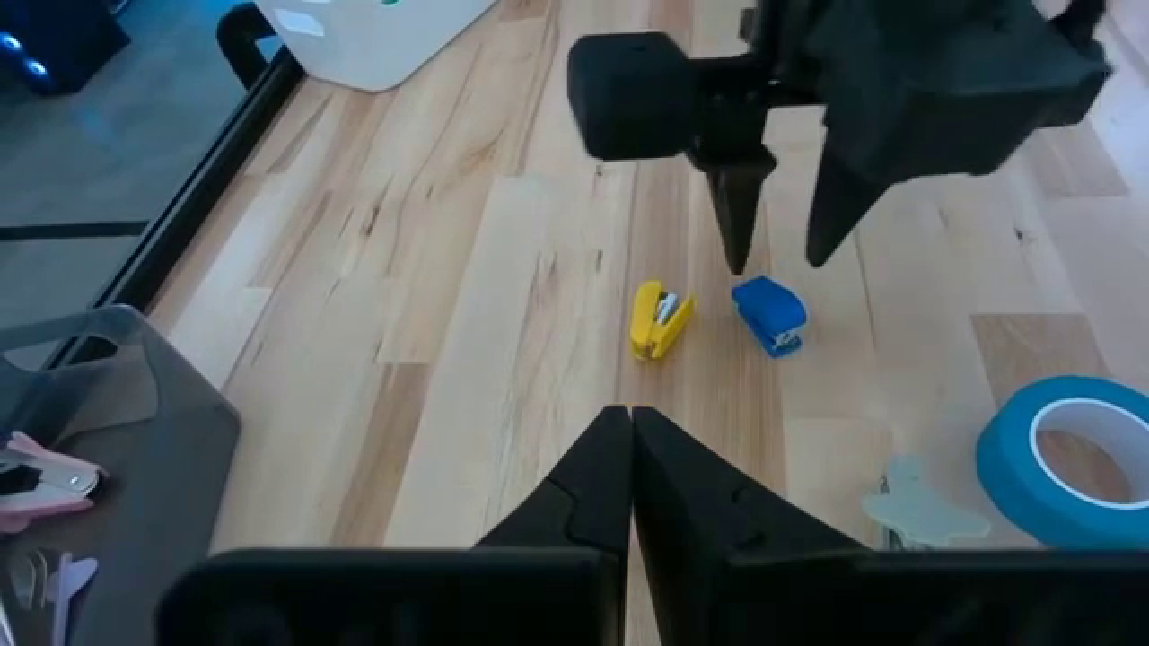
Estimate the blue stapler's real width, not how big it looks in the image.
0.027 m

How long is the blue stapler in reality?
0.041 m

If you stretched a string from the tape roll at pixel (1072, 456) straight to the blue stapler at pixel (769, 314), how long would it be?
0.129 m

